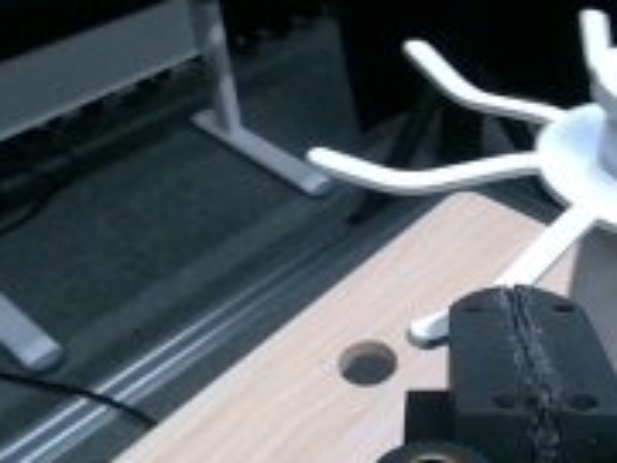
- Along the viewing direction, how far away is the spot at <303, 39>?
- Roughly 261.3 cm from the viewpoint.
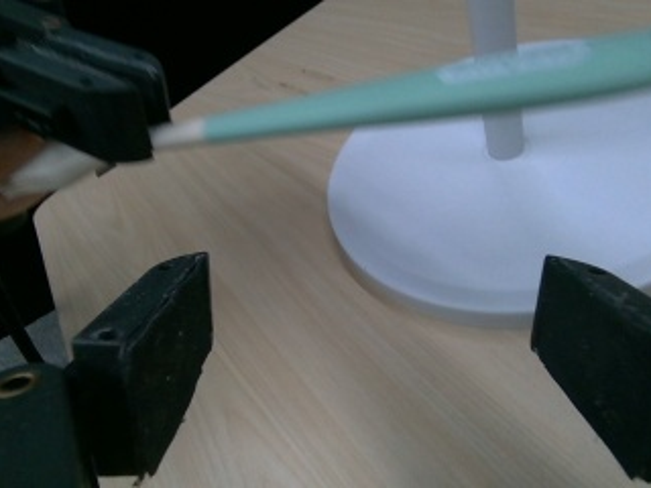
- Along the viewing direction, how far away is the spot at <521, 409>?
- Roughly 16.5 cm from the viewpoint.
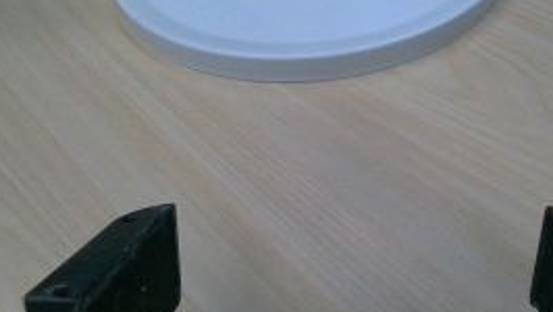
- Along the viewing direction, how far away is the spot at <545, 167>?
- Roughly 14.7 cm from the viewpoint.
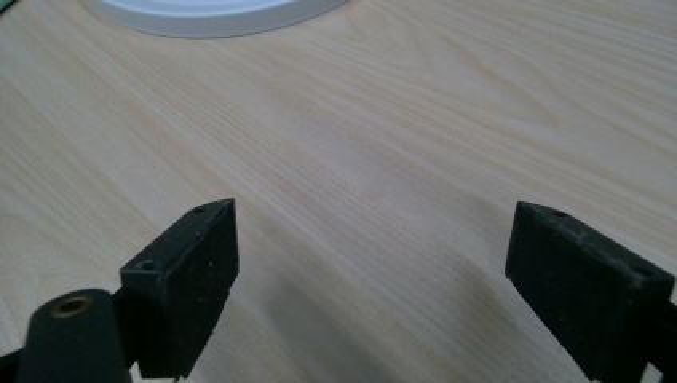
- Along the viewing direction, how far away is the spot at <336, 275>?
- Roughly 11.4 cm from the viewpoint.
